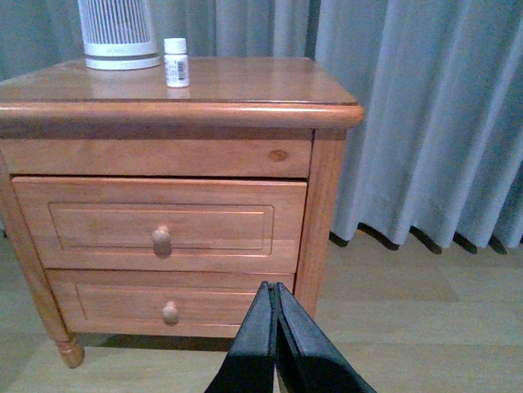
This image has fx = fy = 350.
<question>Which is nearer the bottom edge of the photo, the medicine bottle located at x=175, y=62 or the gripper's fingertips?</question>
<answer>The gripper's fingertips are nearer the bottom of the photo than the medicine bottle located at x=175, y=62.</answer>
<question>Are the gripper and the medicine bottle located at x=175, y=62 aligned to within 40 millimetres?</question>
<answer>no</answer>
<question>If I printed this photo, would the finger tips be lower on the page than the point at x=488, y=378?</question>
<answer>No.</answer>
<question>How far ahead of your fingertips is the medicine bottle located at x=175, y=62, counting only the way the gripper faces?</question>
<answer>40.1 centimetres along the approach axis.</answer>
